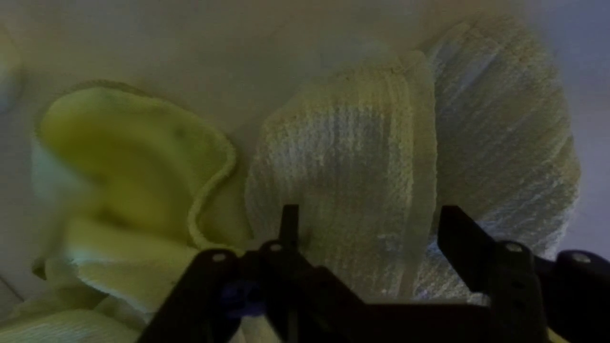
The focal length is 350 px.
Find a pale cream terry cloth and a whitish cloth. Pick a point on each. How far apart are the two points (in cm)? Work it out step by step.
Pale cream terry cloth: pixel (138, 180), depth ≈ 21.5 cm
Whitish cloth: pixel (344, 162), depth ≈ 15.0 cm
Difference across the image ≈ 12.0 cm
Depth difference = 21.5 - 15.0 = 6.5 cm
Total distance = √(difference across the image² + depth difference²) = √(12.0² + 6.5²) = 13.6 cm
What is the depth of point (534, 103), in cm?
14.8
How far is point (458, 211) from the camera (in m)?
0.152
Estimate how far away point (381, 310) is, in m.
0.091
